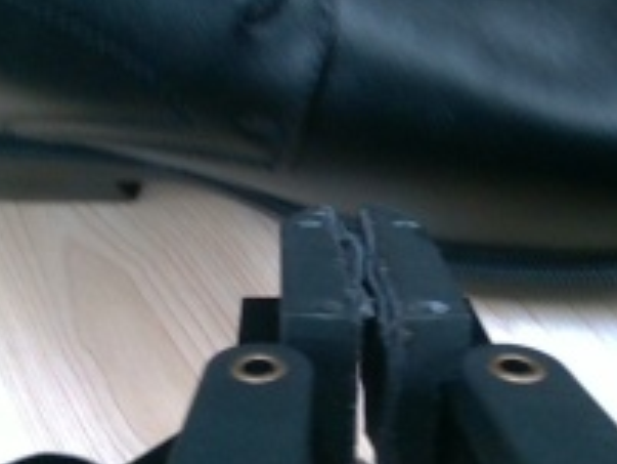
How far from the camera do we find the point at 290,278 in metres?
0.085

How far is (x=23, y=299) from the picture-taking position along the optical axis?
0.203 meters

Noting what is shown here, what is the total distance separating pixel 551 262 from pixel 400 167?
0.155 feet

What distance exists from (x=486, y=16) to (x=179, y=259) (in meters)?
0.109

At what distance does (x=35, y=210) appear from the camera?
0.216 metres

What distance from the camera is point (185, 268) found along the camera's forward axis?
0.196m

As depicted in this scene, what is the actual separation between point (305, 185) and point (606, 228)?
0.219ft

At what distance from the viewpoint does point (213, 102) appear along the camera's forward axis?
13.9cm

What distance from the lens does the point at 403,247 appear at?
9.2 cm

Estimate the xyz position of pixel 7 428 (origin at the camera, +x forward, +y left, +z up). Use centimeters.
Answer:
(18.7, 8.5, -5.6)

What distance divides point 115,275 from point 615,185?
0.453 ft

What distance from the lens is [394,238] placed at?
94 mm

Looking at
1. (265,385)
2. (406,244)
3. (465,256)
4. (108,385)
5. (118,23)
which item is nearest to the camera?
(265,385)

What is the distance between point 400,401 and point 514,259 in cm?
9.3

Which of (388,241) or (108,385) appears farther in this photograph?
(108,385)

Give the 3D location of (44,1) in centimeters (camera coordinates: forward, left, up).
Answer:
(12.9, 5.2, 4.5)

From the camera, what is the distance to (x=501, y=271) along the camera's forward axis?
0.164m

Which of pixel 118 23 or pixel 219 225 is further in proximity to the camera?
pixel 219 225

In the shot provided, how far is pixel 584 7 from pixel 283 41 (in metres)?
0.064

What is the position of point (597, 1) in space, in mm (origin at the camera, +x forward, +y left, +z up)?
(141, -61, 49)

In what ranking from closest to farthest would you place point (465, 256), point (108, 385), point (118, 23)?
point (118, 23)
point (465, 256)
point (108, 385)

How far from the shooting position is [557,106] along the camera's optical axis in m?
0.134

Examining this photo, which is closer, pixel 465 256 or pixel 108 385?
pixel 465 256
